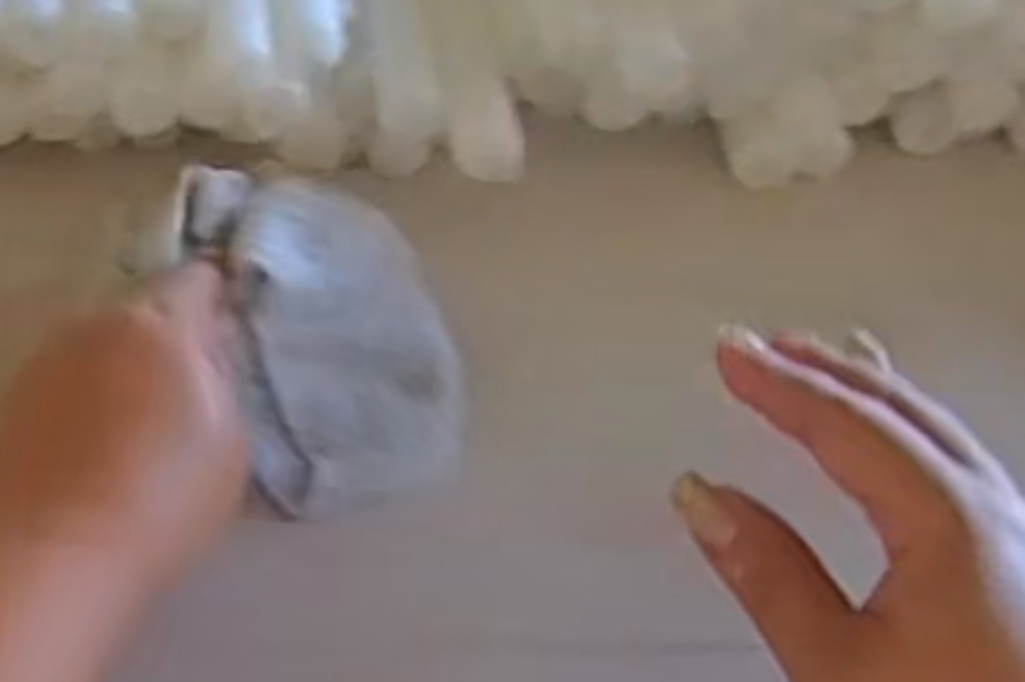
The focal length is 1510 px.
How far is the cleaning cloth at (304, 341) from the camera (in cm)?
48.6
